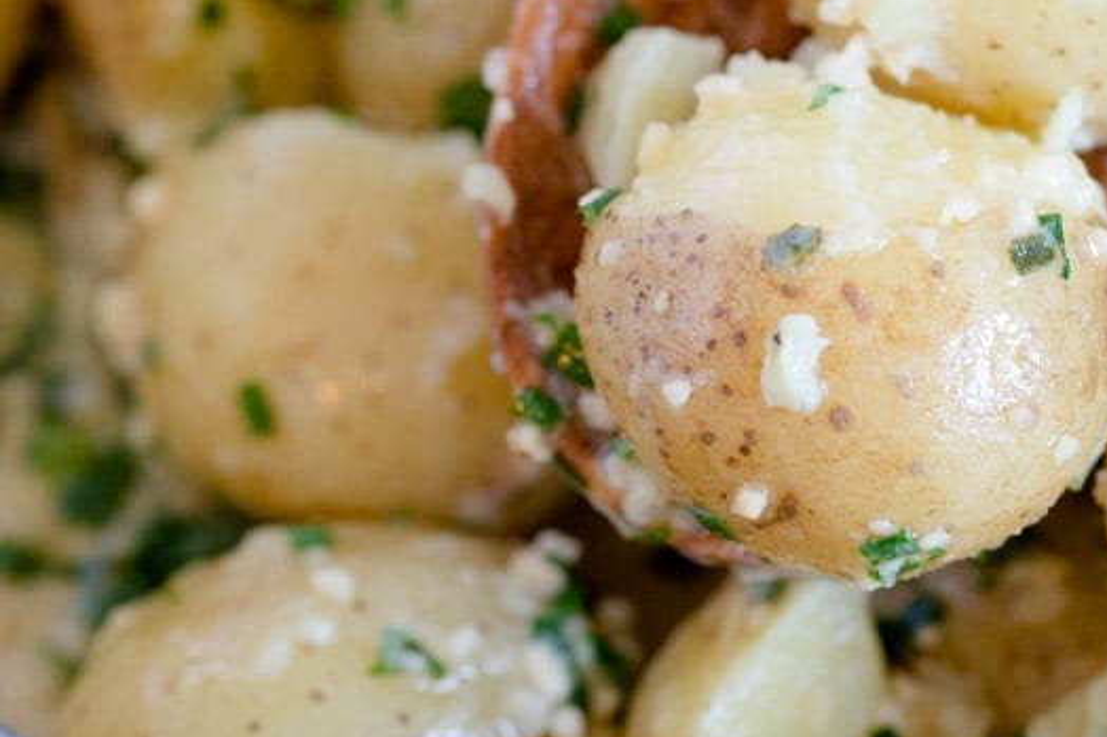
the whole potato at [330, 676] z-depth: 263 millimeters
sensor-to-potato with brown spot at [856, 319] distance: 238 millimeters
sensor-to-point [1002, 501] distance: 241 millimeters
